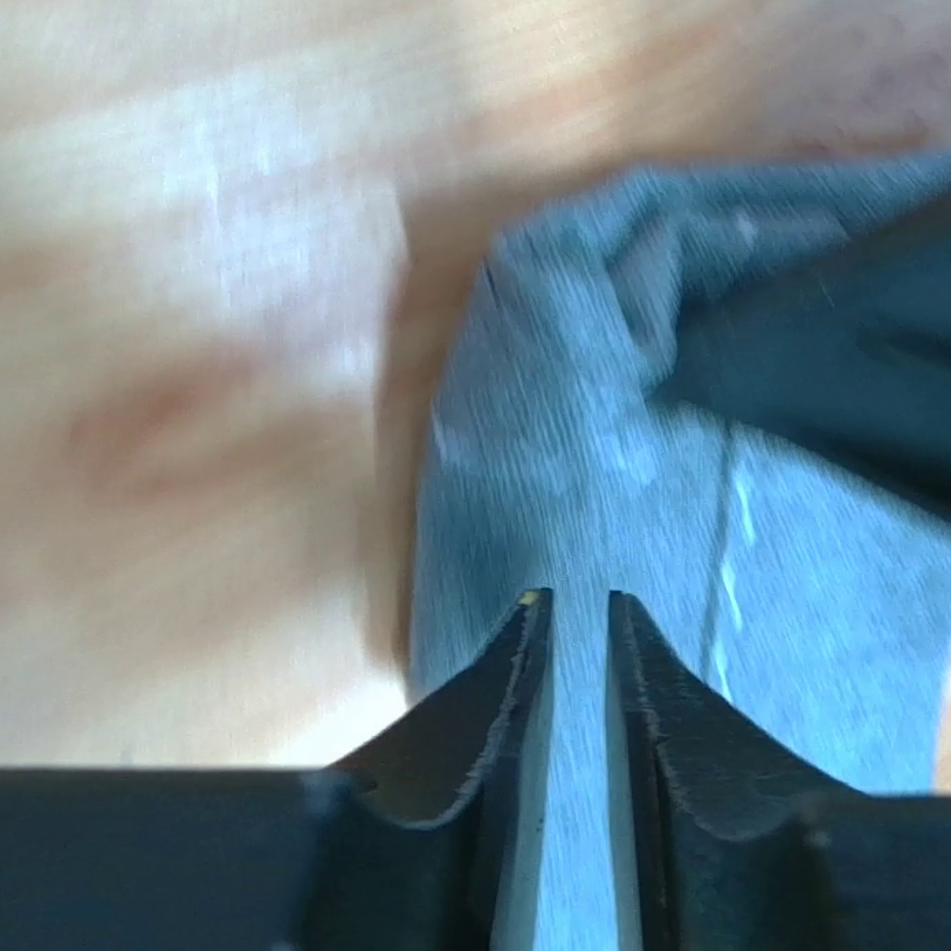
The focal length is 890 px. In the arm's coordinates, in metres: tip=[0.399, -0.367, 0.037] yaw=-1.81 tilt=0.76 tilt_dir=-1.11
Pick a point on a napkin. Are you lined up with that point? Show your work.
Napkin: at (600, 493)
Spot straight below the gripper: (549, 593)
Gap right in the picture ≈ 0.010 m
Gap up in the picture ≈ 0.017 m
Picture right, in the arm's axes = (cos(yaw), sin(yaw)) = (cos(-1.81), sin(-1.81)) = (-0.237, -0.972)
Picture up, in the arm's axes = (-sin(yaw), cos(yaw)) = (0.972, -0.237)
Move = gap right × picture right + gap up × picture up = 0.010 × (-0.237, -0.972) + 0.017 × (0.972, -0.237) = (0.014, -0.014) m
Goal = tip + move = (0.399, -0.367) + (0.014, -0.014) = (0.413, -0.381) m
Length of the move = √(0.014² + (-0.014)²) = 0.01980 m
Lined up (within 0.02 m)? 0.01980 < 0.02, so yes
